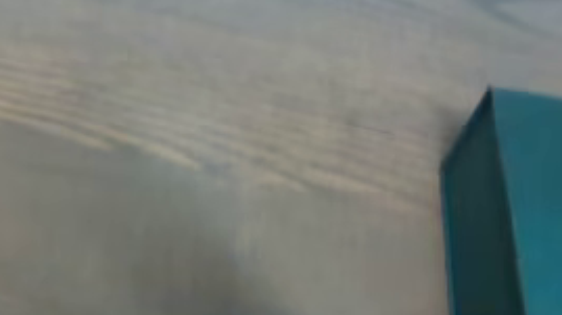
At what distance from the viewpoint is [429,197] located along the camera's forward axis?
1.551 feet

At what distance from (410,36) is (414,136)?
11.0 cm

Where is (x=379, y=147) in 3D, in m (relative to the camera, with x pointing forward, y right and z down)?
(0.494, 0.067, -0.006)

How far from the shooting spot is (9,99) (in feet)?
1.502

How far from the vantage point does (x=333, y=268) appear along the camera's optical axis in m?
0.421

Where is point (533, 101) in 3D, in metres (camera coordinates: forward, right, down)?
(0.426, 0.147, -0.032)

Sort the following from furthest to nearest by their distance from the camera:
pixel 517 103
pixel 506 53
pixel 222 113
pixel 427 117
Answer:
1. pixel 506 53
2. pixel 427 117
3. pixel 222 113
4. pixel 517 103

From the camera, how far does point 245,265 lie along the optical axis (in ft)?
1.344

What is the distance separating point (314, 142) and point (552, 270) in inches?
7.46

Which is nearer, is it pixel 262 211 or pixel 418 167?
pixel 262 211

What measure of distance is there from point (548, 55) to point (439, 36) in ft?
0.296

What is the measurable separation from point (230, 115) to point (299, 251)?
11.8 centimetres

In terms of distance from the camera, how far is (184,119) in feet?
1.560

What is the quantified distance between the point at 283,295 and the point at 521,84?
28.2 centimetres

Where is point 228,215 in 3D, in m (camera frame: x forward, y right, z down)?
(0.430, -0.034, 0.038)

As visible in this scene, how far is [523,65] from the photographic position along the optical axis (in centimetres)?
58.1

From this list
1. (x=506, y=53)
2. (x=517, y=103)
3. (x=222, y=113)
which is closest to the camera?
(x=517, y=103)

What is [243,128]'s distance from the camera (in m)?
0.481

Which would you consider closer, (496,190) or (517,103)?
(496,190)

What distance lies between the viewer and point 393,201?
1.523ft

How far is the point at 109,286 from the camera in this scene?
38.2 centimetres

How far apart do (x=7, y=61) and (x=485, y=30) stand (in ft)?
1.268

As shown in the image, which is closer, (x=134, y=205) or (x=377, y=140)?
(x=134, y=205)
